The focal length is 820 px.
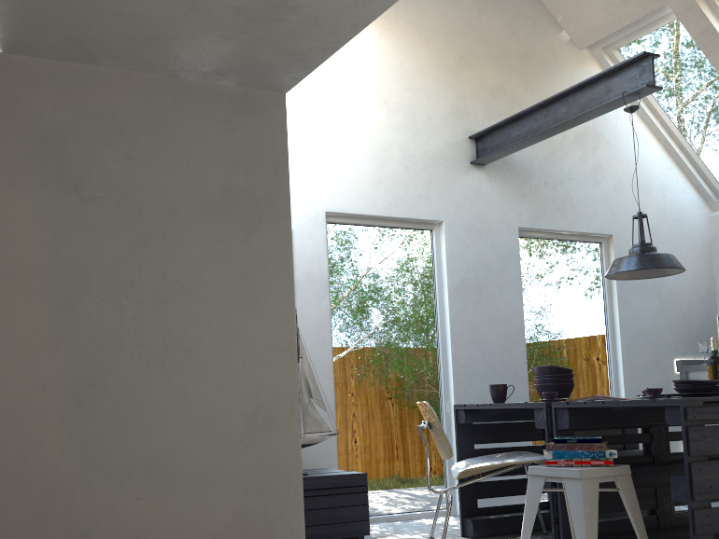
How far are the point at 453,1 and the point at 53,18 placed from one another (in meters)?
4.35

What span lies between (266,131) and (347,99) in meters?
2.53

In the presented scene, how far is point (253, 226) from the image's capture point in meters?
3.33

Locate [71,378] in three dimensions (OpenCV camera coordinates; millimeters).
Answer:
(-1047, 390, 2845)

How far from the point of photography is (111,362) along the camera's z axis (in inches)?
116

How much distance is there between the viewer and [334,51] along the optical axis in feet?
10.3

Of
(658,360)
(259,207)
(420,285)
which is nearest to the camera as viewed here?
(259,207)

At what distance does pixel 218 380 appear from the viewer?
3.14 m

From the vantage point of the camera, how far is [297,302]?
5406 mm

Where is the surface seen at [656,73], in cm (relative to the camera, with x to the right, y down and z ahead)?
(239, -156, 714)

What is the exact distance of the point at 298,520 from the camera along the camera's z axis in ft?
10.5

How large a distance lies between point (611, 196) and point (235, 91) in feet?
14.6

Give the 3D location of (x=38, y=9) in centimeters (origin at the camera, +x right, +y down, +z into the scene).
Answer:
(-104, -85, 265)

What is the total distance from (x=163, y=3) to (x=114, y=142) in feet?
2.07

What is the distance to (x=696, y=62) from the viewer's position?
22.6 ft

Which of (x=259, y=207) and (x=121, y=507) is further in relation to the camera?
(x=259, y=207)

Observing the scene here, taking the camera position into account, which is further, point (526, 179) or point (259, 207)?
point (526, 179)

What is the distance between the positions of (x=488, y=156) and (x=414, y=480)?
94.9 inches

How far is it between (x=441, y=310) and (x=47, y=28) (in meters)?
3.85

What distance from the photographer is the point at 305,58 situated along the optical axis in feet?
10.5

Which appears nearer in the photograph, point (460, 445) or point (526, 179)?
point (460, 445)

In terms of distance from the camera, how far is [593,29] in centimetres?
694

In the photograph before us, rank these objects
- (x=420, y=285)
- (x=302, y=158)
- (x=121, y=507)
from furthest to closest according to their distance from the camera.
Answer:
1. (x=420, y=285)
2. (x=302, y=158)
3. (x=121, y=507)
